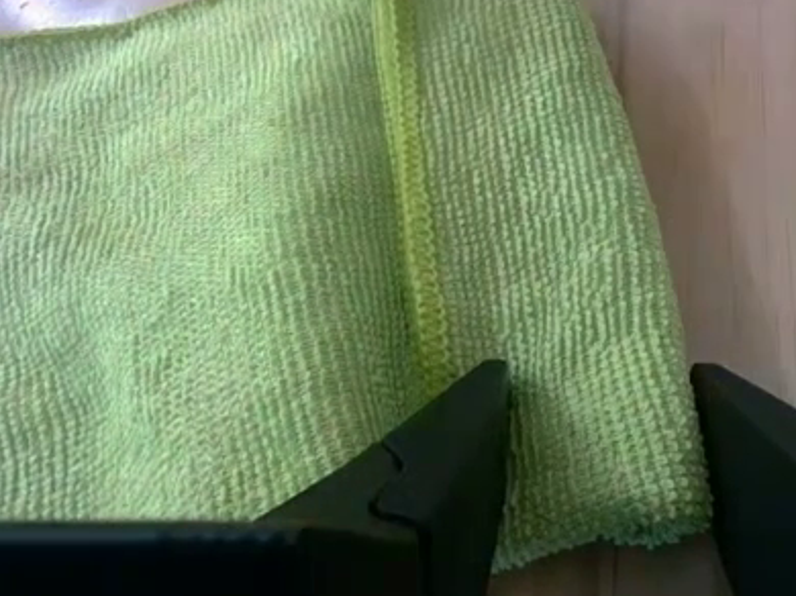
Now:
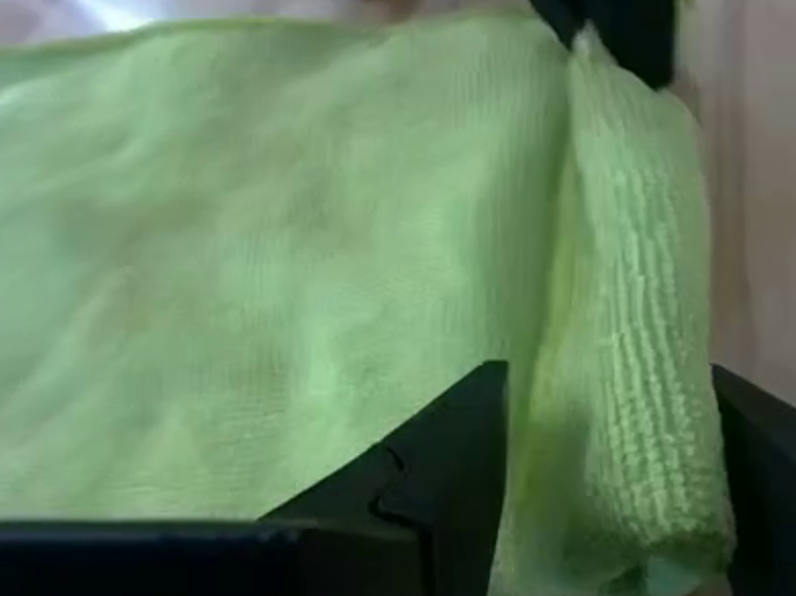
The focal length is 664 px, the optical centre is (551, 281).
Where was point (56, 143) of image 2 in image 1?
out of view
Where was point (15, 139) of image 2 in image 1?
out of view
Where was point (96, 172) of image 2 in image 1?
out of view
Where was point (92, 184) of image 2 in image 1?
out of view
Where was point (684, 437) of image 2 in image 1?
moved
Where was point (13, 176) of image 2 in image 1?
out of view
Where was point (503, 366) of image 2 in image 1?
on the gripper
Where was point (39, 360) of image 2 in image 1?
out of view
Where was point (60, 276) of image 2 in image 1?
out of view
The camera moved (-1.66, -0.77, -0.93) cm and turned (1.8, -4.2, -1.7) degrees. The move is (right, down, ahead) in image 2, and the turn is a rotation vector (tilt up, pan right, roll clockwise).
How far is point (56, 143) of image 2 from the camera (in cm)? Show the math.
Match in image 1: out of view, so can't triangulate
Estimated depth ≈ 18.0 cm
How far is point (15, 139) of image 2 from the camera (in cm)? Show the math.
Match in image 1: out of view, so can't triangulate
Estimated depth ≈ 18.2 cm
